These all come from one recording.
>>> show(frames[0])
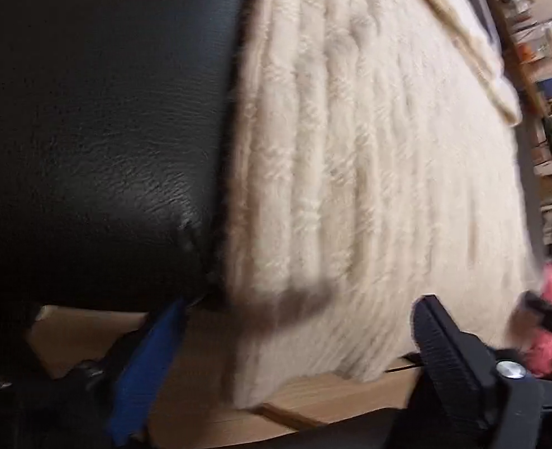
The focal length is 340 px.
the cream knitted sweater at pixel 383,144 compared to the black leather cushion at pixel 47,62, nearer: the black leather cushion
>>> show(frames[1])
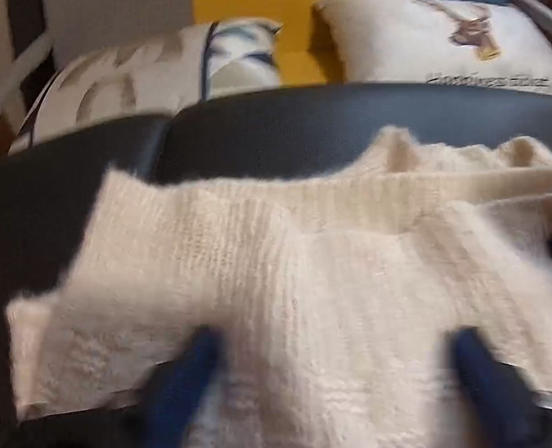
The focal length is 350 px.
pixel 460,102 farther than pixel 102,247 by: 0.11 meters
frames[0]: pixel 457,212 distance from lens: 0.22 meters
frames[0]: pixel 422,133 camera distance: 0.20 meters
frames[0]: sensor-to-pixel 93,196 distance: 0.09 meters
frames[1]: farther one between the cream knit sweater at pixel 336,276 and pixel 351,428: the cream knit sweater at pixel 336,276
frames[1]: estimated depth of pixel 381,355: 0.10 meters
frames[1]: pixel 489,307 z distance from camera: 0.11 meters
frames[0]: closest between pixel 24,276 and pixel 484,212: pixel 24,276
